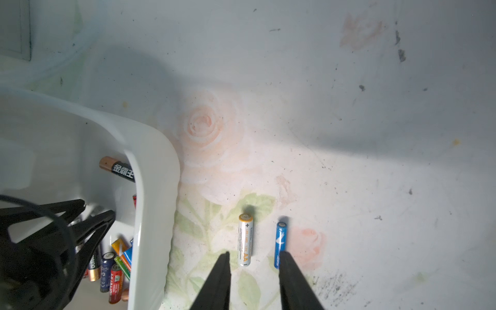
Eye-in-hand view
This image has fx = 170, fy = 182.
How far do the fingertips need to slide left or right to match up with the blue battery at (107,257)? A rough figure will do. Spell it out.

Eighteen centimetres left

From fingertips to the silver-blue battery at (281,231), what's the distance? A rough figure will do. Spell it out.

Eight centimetres

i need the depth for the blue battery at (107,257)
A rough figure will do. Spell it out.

Twenty-two centimetres

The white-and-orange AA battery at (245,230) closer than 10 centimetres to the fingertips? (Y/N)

Y

